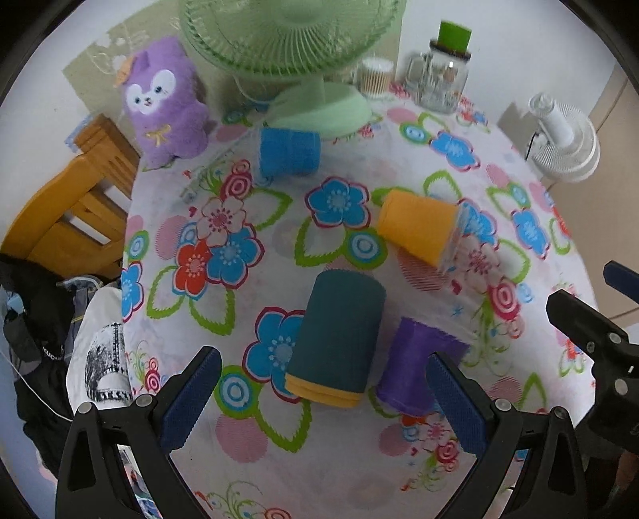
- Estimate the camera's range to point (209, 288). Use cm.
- Maybe 25.9 cm.
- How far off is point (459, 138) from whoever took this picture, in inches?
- Estimated at 12.6 in.
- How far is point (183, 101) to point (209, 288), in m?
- Just about 0.286 m.
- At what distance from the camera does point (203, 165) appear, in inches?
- About 12.7 in from the camera.
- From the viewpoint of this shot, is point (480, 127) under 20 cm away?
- no
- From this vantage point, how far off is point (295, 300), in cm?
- Approximately 25.0 cm.
